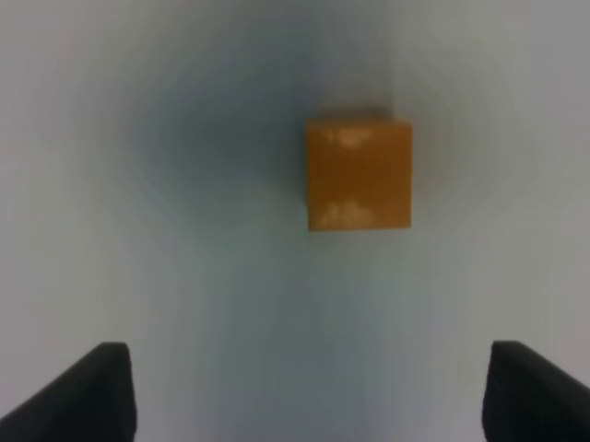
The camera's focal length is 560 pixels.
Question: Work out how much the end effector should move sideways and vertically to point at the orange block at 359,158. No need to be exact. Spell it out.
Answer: right by twenty millimetres, up by seventeen millimetres

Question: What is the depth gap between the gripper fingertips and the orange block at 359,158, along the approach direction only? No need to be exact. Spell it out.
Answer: one hundred millimetres

